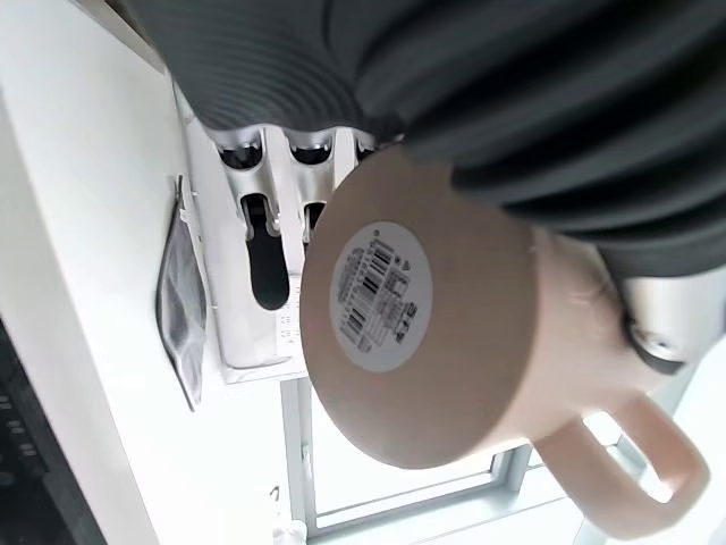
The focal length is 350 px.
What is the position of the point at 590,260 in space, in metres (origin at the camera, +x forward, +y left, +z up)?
(0.076, -0.048, 0.006)

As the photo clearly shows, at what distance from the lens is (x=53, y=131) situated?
200mm

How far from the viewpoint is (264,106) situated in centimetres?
8.3

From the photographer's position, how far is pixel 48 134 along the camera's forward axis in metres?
0.193

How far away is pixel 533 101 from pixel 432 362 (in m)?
0.058

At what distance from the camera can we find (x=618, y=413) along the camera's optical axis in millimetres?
95

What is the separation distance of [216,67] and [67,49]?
9.65 inches

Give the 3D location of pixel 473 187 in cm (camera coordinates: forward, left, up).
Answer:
(6.7, -2.0, 2.0)

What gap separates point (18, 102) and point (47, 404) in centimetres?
19.3

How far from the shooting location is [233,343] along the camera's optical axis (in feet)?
2.816

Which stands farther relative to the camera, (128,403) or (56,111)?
(128,403)

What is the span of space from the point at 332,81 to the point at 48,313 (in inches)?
9.64

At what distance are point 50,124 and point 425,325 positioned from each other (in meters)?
0.238

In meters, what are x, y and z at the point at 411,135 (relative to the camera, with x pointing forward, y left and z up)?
(0.063, -0.008, 0.028)

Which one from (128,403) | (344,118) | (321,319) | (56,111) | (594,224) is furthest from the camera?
(128,403)

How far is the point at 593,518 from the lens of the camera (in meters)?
0.082

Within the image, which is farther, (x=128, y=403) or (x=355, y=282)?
(x=128, y=403)

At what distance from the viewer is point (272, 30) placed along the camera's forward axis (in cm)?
6.0

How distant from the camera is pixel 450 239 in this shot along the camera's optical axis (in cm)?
8.2

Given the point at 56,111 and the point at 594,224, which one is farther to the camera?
the point at 56,111

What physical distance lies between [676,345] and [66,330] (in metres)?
0.296

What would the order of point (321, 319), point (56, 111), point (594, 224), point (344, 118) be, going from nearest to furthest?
point (594, 224) < point (344, 118) < point (321, 319) < point (56, 111)

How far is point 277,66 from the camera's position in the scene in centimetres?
6.9
